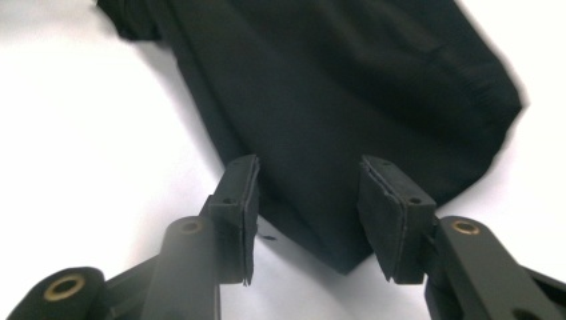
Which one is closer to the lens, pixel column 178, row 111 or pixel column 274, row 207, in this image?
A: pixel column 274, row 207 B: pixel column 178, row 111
A
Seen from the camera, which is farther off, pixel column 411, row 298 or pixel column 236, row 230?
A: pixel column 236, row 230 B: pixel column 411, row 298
B
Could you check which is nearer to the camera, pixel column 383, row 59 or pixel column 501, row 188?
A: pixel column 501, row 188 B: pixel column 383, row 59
A
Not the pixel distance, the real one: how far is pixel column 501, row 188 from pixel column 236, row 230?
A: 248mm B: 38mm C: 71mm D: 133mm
D
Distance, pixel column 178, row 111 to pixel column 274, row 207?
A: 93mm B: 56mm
A
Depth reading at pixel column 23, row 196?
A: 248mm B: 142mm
B
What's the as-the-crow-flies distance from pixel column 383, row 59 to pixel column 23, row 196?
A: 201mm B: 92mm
A
